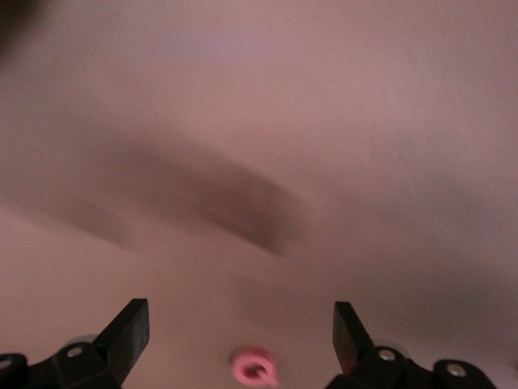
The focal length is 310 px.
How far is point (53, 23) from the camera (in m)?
0.153
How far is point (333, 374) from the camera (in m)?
0.250
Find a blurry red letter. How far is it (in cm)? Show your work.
Location: (254, 366)
Edges: (231, 366), (276, 366)
Size in the image = 276 − 231 = 45 px
Physical size ≈ 3.5 cm
Depth = focal length × physical size ÷ size in the image = 310 × 3.5 ÷ 45 = 24.1 cm
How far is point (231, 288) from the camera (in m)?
0.217
